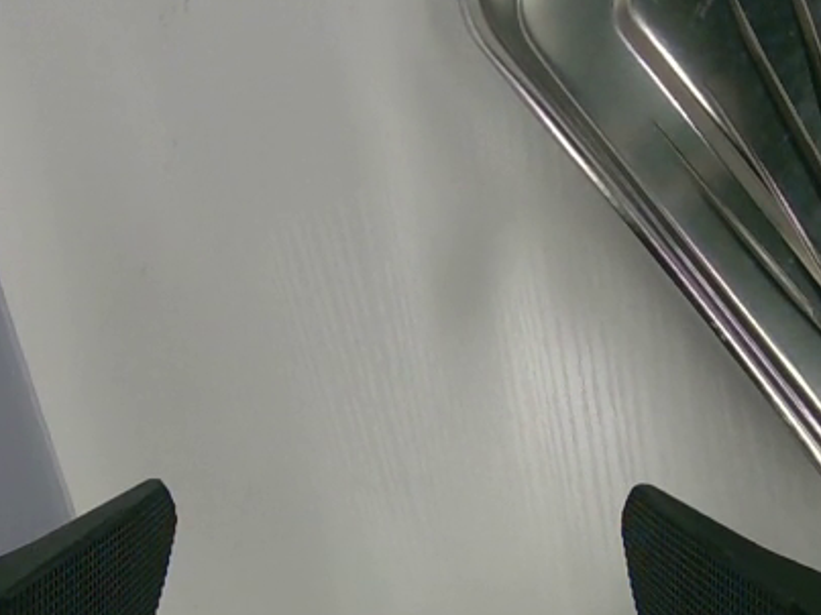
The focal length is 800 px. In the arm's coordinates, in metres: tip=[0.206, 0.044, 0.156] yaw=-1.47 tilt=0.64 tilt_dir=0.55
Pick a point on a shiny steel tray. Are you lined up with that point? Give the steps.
Shiny steel tray: pixel (626, 9)
Going straight down, the gripper lands at: (525, 337)
Error right in the image ≈ 0.026 m
Error up in the image ≈ 0.105 m
Image right, in the arm's axes = (cos(yaw), sin(yaw)) = (cos(-1.47), sin(-1.47)) = (0.101, -0.995)
Image up, in the arm's axes = (-sin(yaw), cos(yaw)) = (0.995, 0.101)
Move = error right · image right + error up · image up = 0.026 · (0.101, -0.995) + 0.105 · (0.995, 0.101) = (0.107, -0.015) m
Target = tip + move = (0.206, 0.044) + (0.107, -0.015) = (0.313, 0.029) m
Distance to move = √(0.107² + (-0.015)²) = 0.108 m
Lined up (within 0.02 m)? 0.108 ≥ 0.02, so no
